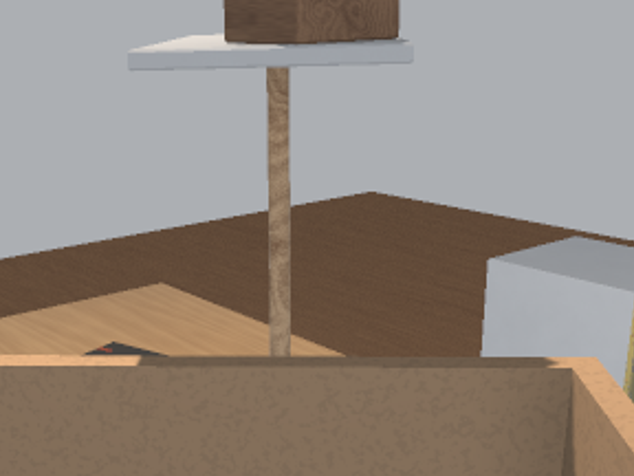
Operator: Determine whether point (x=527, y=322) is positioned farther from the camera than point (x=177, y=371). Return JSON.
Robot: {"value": true}
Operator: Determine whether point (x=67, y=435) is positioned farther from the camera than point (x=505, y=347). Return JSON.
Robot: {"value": false}
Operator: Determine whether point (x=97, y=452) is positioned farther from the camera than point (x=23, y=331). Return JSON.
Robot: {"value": false}
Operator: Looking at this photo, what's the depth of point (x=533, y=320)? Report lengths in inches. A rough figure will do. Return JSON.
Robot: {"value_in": 87}
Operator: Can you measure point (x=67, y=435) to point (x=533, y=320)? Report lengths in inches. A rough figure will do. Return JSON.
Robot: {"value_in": 76}
